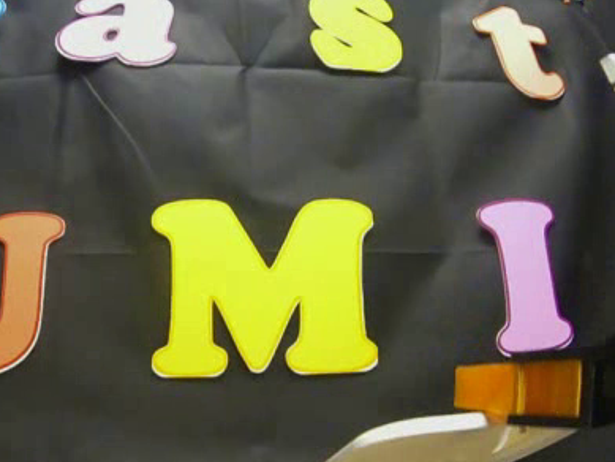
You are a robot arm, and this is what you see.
Point (237, 393) is at a depth of 65 cm.
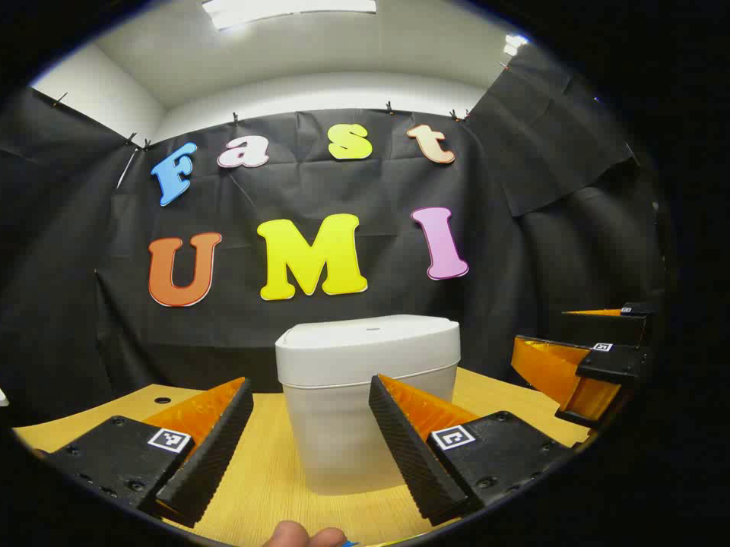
The closed white plastic bin at (360, 403) is at a depth of 19 cm.
